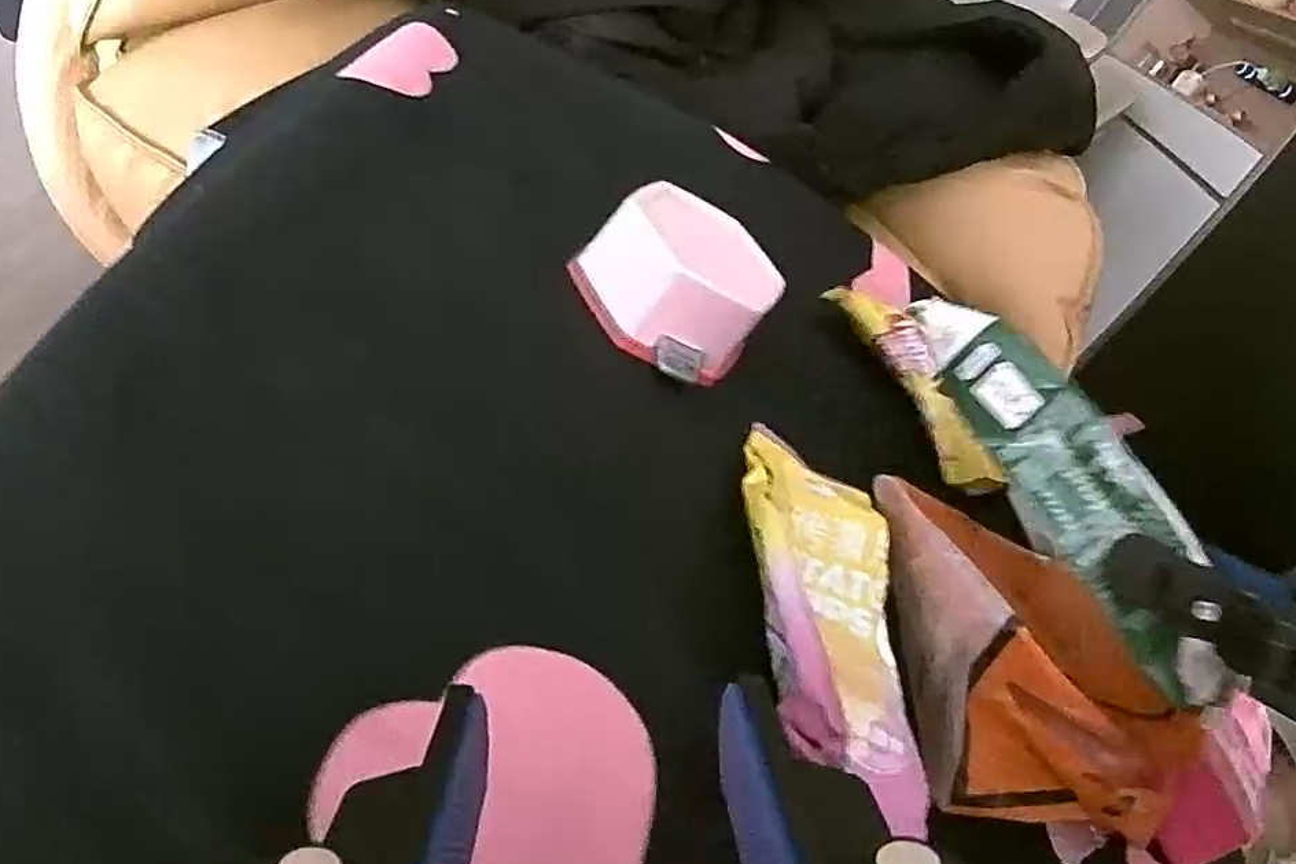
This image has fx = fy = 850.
Checking the orange wrapper against the pink box, the farther from the camera turns out to be the pink box.
The Euclidean distance from the yellow chip bag located at [818, 580] to the pink box located at [677, 291] measures 9.8cm.
The pink box measures 5.9cm across.
Comparing the black cloth with the green milk carton, the nearer to the camera is the black cloth.
Looking through the camera, the yellow chip bag is about 21.8cm away.
